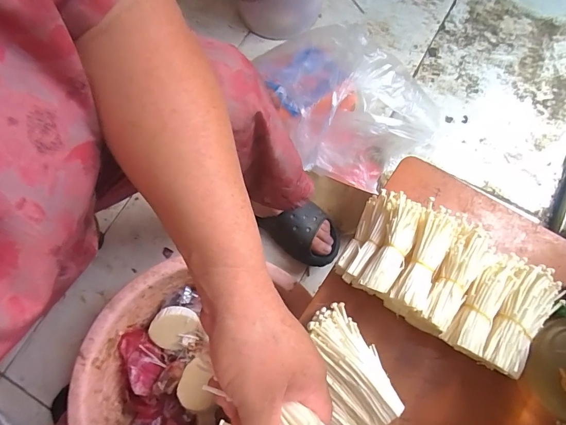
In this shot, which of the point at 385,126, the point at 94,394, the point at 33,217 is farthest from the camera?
the point at 385,126

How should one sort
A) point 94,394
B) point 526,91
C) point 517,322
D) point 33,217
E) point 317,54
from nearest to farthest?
point 33,217 < point 517,322 < point 94,394 < point 317,54 < point 526,91

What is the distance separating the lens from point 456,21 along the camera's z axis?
0.899m

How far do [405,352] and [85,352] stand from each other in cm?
45.2

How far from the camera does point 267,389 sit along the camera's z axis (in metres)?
0.210

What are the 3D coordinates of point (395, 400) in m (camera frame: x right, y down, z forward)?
(0.115, 0.191, 0.364)

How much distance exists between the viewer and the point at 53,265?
22.5 centimetres

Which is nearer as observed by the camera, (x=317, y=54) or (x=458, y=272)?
(x=458, y=272)

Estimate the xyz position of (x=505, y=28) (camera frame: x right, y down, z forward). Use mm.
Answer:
(557, -461, 894)

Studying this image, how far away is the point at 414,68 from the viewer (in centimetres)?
86.4

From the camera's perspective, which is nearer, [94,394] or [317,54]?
[94,394]

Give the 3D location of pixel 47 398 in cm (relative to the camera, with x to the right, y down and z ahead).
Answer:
(-44.3, 35.0, 67.2)

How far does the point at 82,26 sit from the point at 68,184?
0.097 meters

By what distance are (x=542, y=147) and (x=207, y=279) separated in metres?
0.886

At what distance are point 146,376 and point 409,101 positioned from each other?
672mm

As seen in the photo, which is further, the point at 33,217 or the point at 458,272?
the point at 458,272

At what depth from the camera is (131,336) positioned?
61.1 centimetres

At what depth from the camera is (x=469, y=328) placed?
357mm

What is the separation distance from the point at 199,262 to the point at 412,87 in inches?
23.45

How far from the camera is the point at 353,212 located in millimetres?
707

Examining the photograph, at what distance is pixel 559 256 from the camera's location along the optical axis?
1.476 feet

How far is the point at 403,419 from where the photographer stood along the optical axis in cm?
40.9

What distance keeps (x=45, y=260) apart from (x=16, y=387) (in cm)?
65.3
